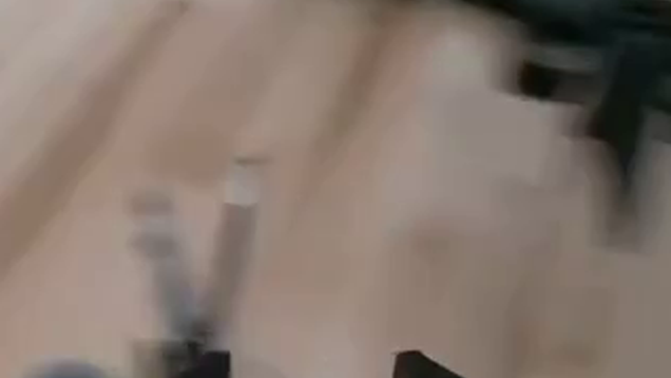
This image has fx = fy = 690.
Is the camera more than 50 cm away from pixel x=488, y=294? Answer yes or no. no
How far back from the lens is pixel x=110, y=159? 38.1 cm
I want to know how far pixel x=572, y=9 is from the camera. 30.7 cm
